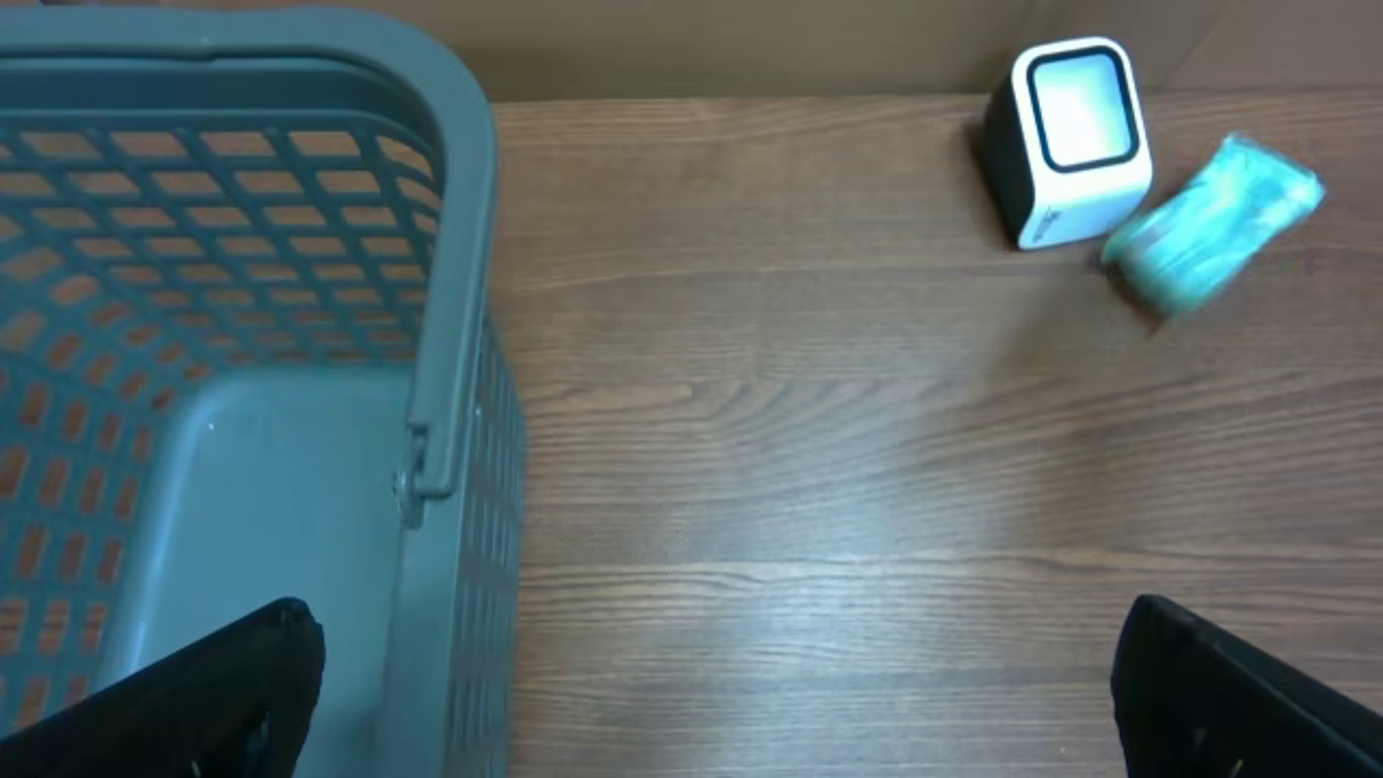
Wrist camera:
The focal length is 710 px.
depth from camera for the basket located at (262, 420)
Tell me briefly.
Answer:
The basket located at (262, 420) lies at roughly 47.8 centimetres from the camera.
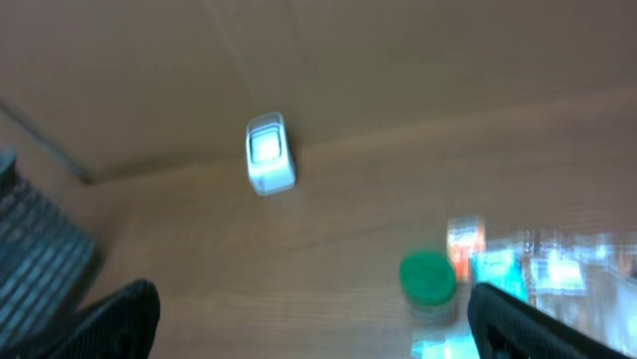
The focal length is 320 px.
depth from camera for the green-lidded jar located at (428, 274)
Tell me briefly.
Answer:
The green-lidded jar located at (428, 274) lies at roughly 37.8 centimetres from the camera.
